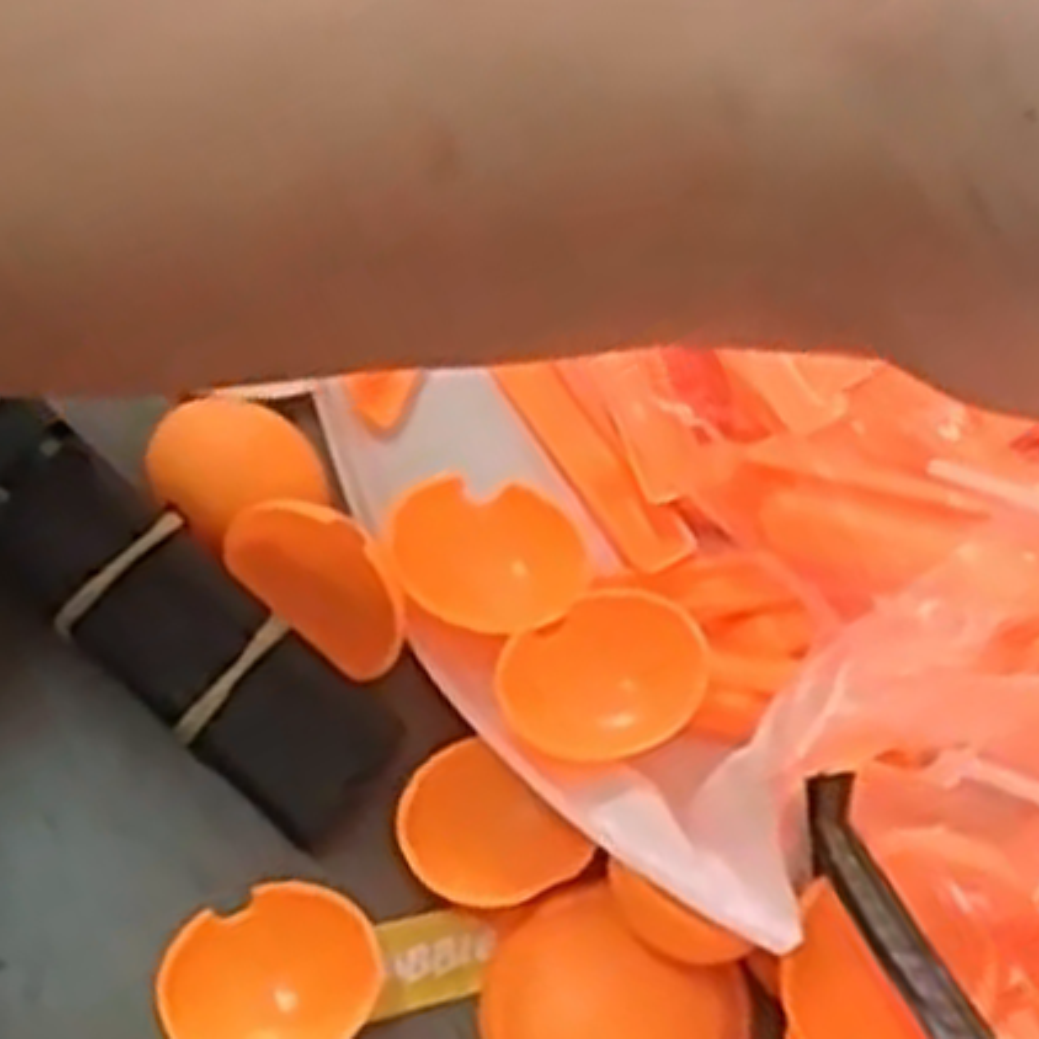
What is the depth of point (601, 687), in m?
0.381
